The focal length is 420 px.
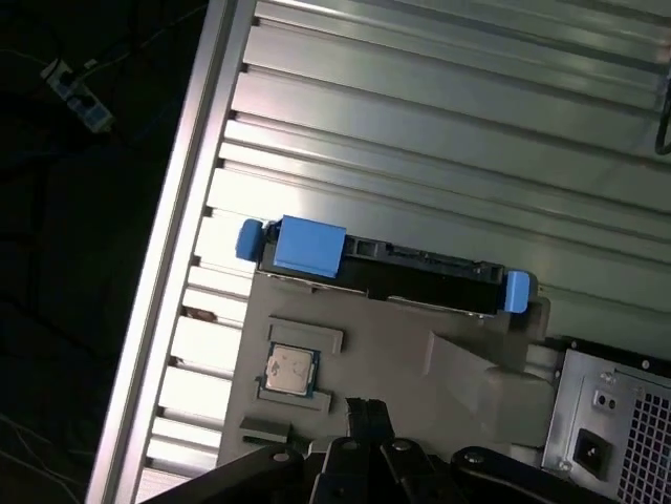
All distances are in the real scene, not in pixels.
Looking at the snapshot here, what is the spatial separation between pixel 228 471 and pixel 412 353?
0.235m

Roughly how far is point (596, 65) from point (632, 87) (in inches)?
1.37

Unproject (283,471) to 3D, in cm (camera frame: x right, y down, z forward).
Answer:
(-1.3, 5.3, 10.2)

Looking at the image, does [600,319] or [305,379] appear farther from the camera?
[600,319]

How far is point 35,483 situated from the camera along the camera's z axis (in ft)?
3.620

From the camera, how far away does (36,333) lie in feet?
3.619

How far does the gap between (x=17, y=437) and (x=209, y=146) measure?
4.030ft

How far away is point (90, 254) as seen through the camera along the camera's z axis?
1108 mm

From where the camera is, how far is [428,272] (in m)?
0.171

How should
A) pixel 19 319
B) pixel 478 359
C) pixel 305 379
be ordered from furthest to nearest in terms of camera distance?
pixel 19 319
pixel 305 379
pixel 478 359

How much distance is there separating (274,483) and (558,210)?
0.315 meters

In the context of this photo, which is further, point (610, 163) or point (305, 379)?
point (610, 163)

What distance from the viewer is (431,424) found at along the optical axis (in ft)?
1.034

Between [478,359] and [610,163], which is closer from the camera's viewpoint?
[478,359]

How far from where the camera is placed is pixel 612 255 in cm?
33.0

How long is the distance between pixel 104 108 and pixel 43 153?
0.206 m

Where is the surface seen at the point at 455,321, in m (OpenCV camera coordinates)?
(0.092, 0.049, 0.318)

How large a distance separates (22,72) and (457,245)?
1.343 metres

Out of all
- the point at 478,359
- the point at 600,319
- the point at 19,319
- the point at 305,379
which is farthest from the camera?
the point at 19,319

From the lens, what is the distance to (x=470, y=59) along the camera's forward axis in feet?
1.095

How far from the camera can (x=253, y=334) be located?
315mm

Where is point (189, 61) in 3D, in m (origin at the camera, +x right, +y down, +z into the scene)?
(-0.410, -0.549, 1.152)

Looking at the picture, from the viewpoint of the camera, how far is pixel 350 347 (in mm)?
316
